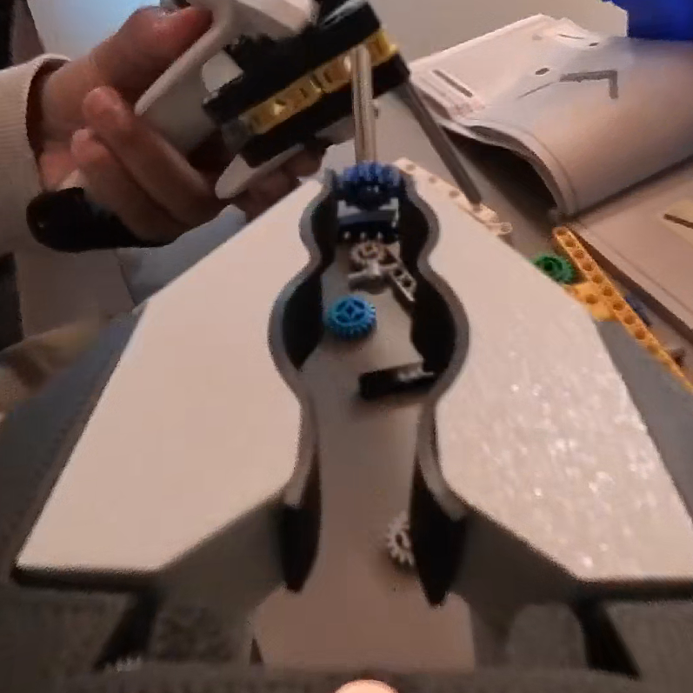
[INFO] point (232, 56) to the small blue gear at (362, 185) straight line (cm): 11.0
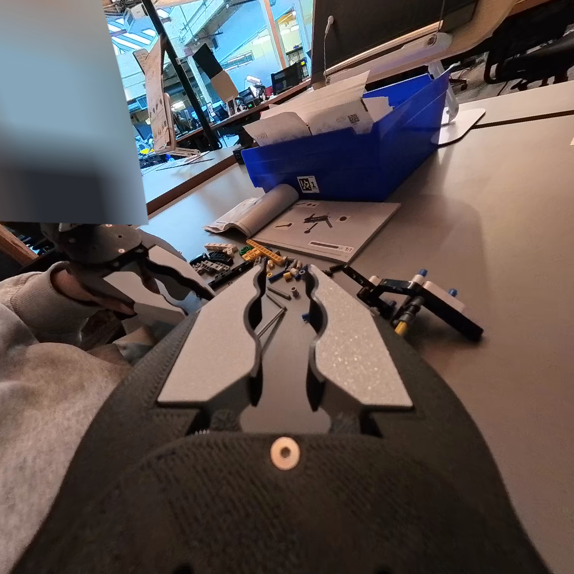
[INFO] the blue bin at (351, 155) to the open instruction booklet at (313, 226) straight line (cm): 10.2
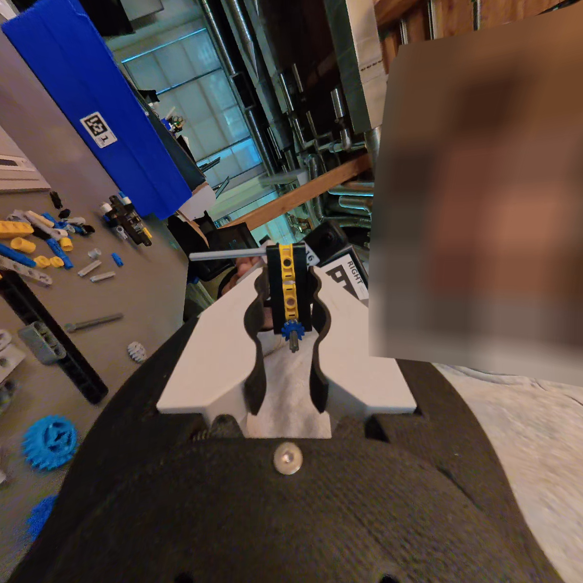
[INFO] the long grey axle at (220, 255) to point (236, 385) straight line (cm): 10.3
